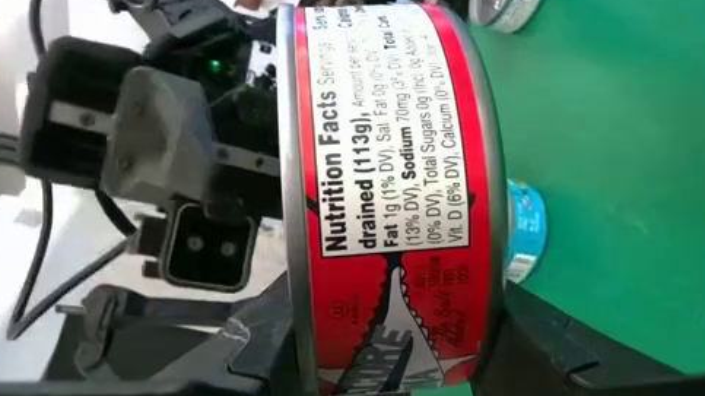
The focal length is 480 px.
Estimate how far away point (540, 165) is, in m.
0.366
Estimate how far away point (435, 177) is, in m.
0.069
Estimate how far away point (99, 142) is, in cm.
21.2
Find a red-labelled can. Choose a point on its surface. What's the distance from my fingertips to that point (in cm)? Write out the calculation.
Where the fingertips would meet: at (394, 284), depth ~ 10.9 cm
Red-labelled can: at (391, 170), depth ~ 6.8 cm
Ahead = object depth - fingertip depth = 6.8 - 10.9 = -4.1 cm
Right of the fingertips ~ -0.4 cm
Down from the fingertips ~ -2.3 cm
Straight-line distance = sqrt(ahead**2 + right**2 + down**2) = sqrt((-4.1)**2 + (-0.4)**2 + (-2.3)**2) = 4.7 cm
